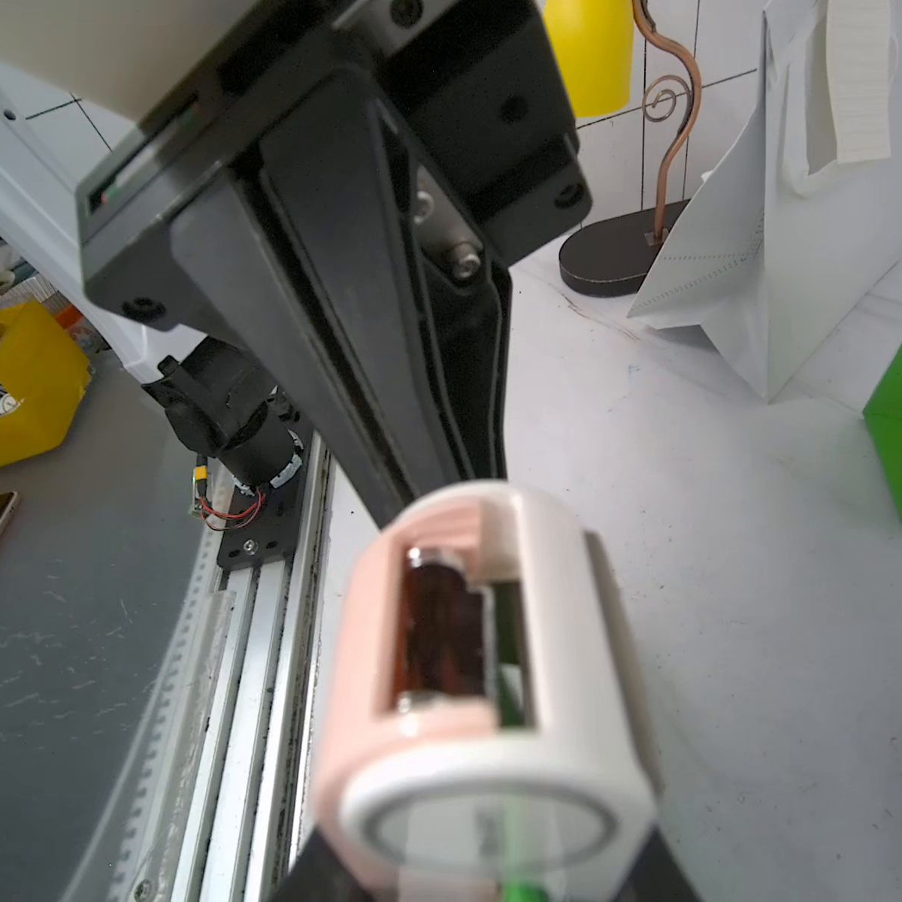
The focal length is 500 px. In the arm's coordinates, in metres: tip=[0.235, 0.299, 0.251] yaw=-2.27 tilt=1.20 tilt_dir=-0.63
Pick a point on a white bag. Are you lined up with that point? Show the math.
White bag: at (830, 214)
Spot straight below the gripper: (559, 865)
Error right in the picture ~ 0.230 m
Error up in the picture ~ 0.332 m
Picture right, in the arm's axes = (cos(yaw), sin(yaw)) = (cos(-2.27), sin(-2.27)) = (-0.644, -0.765)
Picture up, in the arm's axes = (-sin(yaw), cos(yaw)) = (0.765, -0.644)
Move = error right * picture right + error up * picture up = 0.230 * (-0.644, -0.765) + 0.332 * (0.765, -0.644) = (0.106, -0.390) m
Target = tip + move = (0.235, 0.299) + (0.106, -0.390) = (0.341, -0.091) m
Distance to move = sqrt(0.106**2 + (-0.390)**2) = 0.404 m
Lined up (within 0.02 m)? 0.404 >= 0.02, so no
